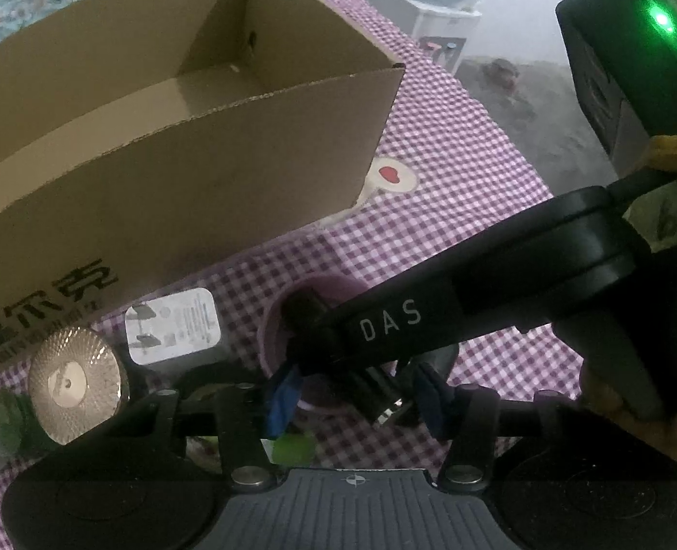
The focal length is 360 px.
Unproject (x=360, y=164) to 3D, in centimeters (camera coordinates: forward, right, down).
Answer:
(18.4, 1.1, -5.7)

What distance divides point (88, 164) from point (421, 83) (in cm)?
28.1

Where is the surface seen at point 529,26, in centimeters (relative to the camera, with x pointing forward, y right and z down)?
(110.1, 77.7, -105.7)

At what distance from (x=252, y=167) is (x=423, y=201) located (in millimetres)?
118

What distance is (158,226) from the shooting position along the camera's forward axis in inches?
5.61

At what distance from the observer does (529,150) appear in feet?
3.493

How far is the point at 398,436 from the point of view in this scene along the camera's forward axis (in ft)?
0.517

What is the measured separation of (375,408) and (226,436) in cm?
7.4

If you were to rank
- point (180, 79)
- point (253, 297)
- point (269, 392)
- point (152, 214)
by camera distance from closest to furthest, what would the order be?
point (269, 392), point (152, 214), point (253, 297), point (180, 79)

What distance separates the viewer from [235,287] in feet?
0.590

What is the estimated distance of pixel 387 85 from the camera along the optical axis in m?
0.142

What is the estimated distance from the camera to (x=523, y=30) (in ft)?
3.669

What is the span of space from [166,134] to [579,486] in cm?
14.7

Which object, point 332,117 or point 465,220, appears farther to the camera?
point 465,220

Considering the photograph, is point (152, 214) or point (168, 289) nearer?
point (152, 214)

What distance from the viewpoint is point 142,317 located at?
131 millimetres

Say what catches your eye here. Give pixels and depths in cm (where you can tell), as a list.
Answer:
- gold-lidded jar (77, 384)
- white charger (173, 327)
- open cardboard box (173, 127): 10.6 cm
- purple cup (318, 296): 17.3 cm

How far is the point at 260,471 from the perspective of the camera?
0.201 ft
